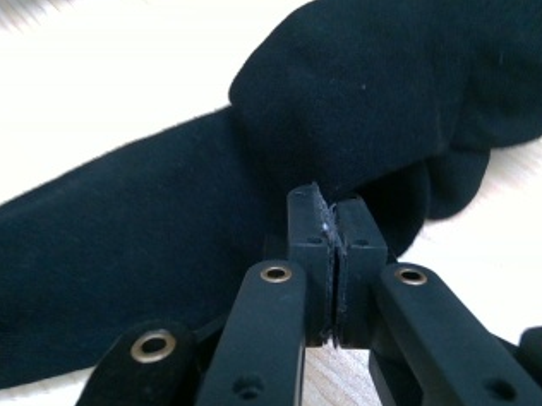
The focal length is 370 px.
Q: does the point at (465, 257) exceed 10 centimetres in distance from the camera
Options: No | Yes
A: Yes
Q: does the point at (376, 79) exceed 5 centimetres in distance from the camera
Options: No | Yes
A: Yes
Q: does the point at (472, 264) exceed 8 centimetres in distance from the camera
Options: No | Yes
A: Yes
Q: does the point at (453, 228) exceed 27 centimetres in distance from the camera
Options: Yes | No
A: No
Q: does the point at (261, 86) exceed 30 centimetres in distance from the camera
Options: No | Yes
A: No
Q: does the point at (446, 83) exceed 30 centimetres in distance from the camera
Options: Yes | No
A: No
